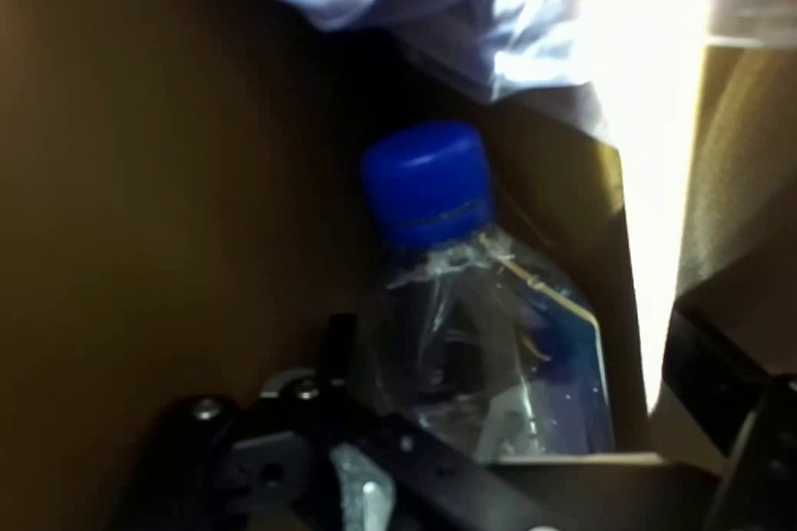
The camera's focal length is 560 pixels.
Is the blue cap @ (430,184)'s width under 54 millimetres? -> Yes
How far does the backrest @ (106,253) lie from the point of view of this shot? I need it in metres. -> 0.098
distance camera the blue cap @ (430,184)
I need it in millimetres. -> 134
